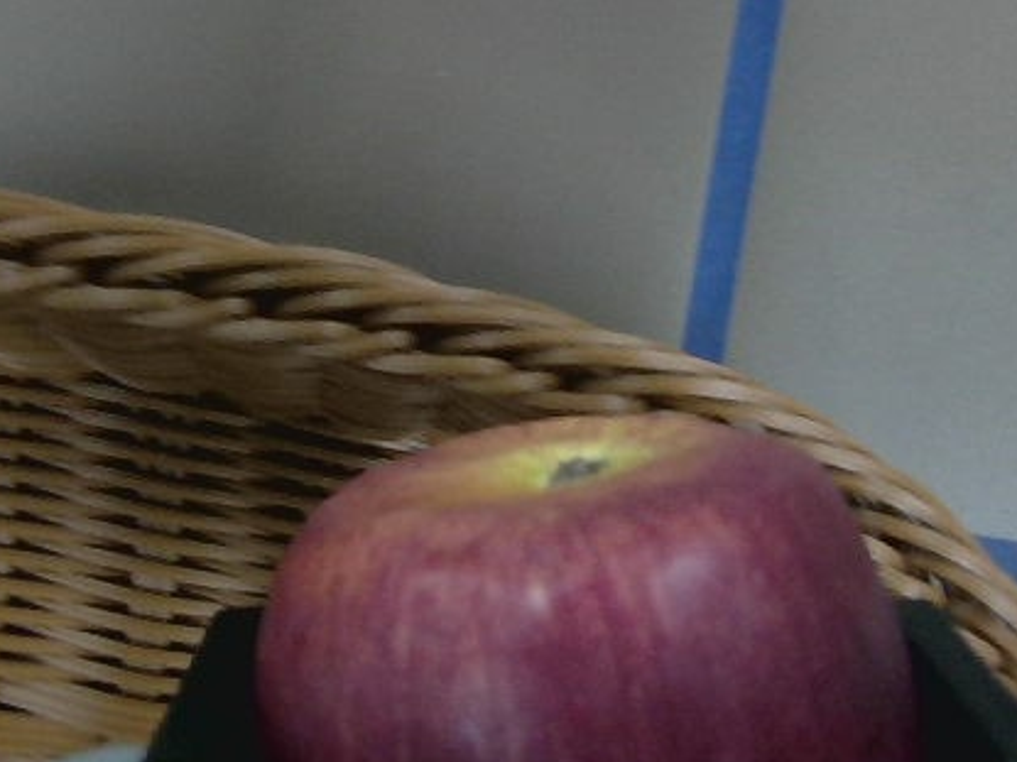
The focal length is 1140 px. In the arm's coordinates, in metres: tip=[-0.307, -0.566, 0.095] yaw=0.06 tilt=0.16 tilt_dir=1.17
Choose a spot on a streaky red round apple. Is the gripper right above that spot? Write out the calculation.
Streaky red round apple: at (584, 623)
Where the gripper would land: (569, 643)
Offset right in the picture ≈ -0.002 m
Offset up in the picture ≈ 0.012 m
Picture right, in the arm's axes = (cos(yaw), sin(yaw)) = (cos(0.06), sin(0.06)) = (0.998, 0.060)
Picture up, in the arm's axes = (-sin(yaw), cos(yaw)) = (-0.060, 0.998)
Move = offset right × picture right + offset up × picture up = -0.002 × (0.998, 0.060) + 0.012 × (-0.060, 0.998) = (-0.003, 0.012) m
New position = tip + move = (-0.307, -0.566) + (-0.003, 0.012) = (-0.310, -0.554) m
Distance to move = √((-0.003)² + 0.012²) = 0.012 m
Lined up (within 0.02 m)? 0.012 < 0.02, so yes
